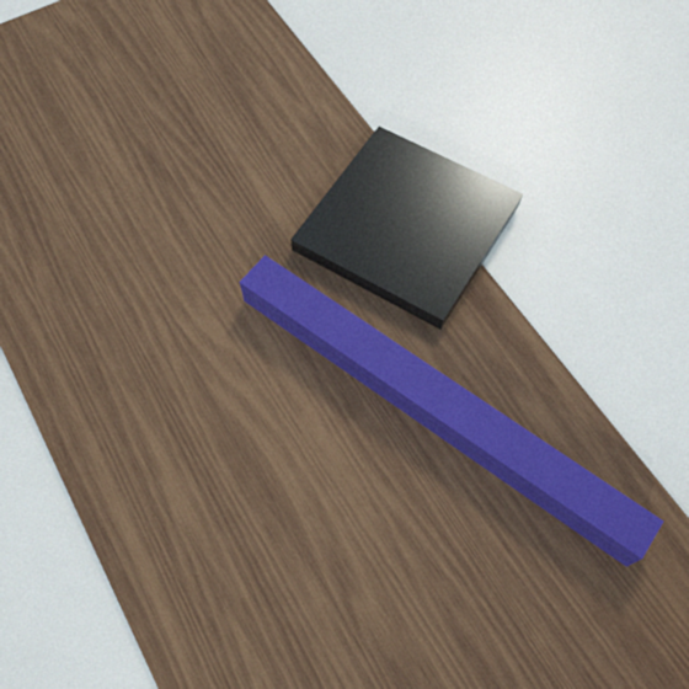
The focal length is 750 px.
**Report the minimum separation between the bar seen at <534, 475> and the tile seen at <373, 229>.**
1.8cm

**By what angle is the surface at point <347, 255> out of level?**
0°

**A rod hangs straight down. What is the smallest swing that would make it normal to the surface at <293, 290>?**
0°

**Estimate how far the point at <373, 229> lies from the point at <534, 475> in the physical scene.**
14.0cm

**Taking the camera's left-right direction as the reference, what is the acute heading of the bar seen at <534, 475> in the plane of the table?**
37°

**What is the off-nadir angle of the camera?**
26°

